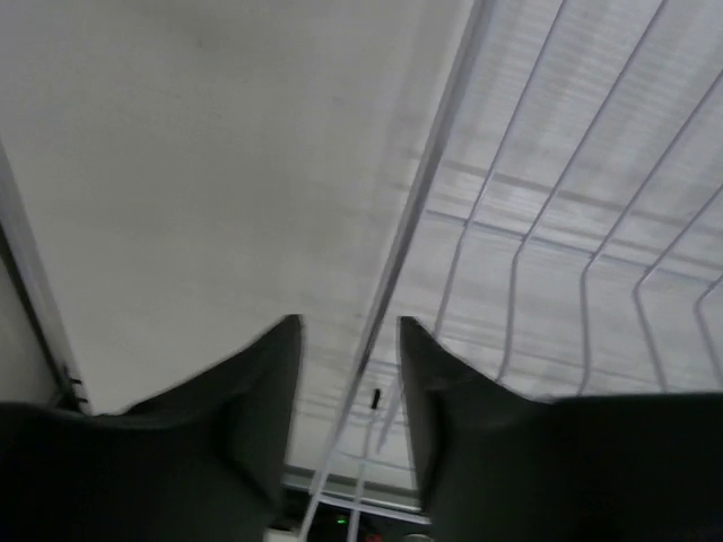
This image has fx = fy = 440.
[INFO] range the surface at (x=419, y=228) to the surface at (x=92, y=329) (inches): 9.7
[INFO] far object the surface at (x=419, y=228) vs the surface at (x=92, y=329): surface at (x=92, y=329)
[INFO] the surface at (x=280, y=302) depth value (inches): 10.9
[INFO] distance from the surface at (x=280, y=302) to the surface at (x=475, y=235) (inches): 4.9
